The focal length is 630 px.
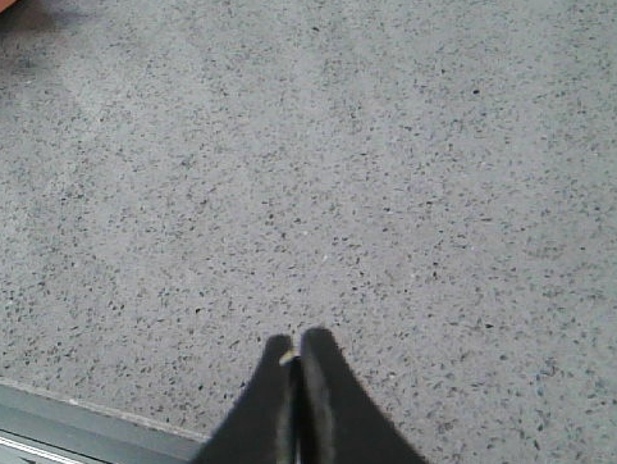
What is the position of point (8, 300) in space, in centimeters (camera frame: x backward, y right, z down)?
(-32.8, -15.5, 3.5)

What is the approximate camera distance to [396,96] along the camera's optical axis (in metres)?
0.361

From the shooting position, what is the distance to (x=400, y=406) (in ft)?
0.819

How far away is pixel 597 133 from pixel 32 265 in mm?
298

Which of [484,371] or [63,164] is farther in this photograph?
[63,164]

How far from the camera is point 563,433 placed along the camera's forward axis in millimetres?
231

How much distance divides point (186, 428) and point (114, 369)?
0.160ft

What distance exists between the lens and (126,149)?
0.384 metres

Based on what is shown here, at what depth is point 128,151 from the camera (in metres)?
0.381

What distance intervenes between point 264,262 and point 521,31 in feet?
0.681

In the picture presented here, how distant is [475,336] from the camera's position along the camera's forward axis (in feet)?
0.855

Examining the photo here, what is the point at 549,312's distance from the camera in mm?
260

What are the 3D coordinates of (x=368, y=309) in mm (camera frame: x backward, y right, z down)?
(-279, 26, 34)

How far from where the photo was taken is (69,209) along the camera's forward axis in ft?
1.184

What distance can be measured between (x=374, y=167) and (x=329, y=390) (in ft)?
0.813

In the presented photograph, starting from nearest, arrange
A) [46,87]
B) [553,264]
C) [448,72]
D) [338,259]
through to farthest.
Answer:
[553,264] → [338,259] → [448,72] → [46,87]

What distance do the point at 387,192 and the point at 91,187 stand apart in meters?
0.174

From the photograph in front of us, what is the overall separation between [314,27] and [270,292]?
8.21 inches

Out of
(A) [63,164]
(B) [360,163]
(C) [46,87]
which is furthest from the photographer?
(C) [46,87]

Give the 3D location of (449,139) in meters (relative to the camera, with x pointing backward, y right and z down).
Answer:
(-0.331, 0.074, -0.049)

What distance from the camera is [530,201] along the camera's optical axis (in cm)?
29.6

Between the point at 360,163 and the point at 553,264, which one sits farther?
the point at 360,163
